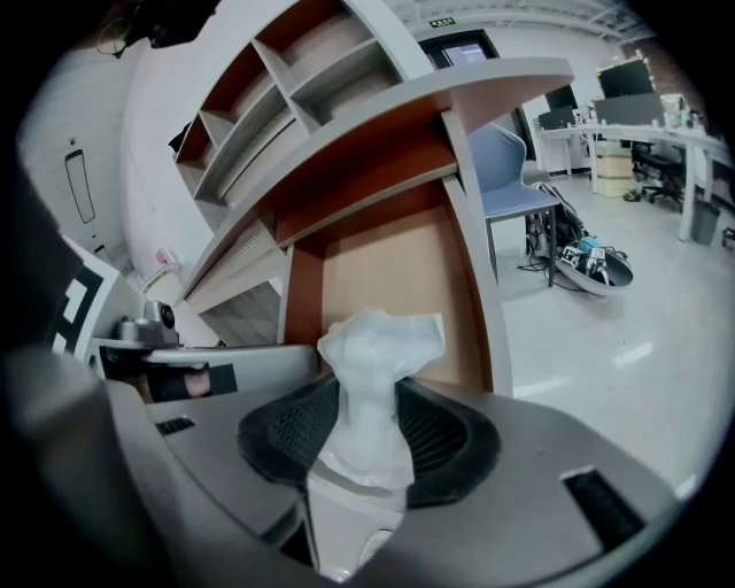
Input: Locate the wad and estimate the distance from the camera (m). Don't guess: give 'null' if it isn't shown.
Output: (381, 346), 0.093 m
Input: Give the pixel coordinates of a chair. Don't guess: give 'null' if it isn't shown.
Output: (505, 162)
